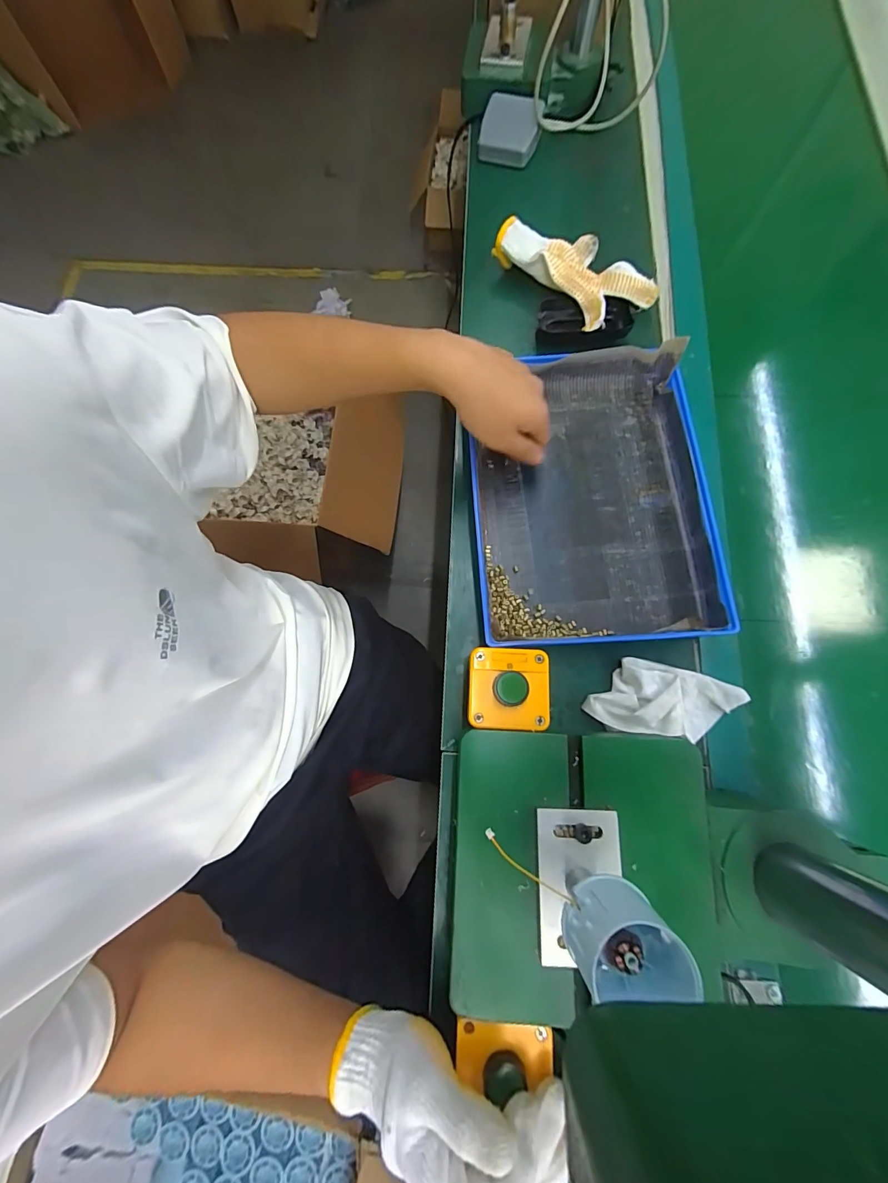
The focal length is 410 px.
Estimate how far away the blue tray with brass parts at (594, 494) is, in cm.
43.3
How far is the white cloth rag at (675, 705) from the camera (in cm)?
39.0
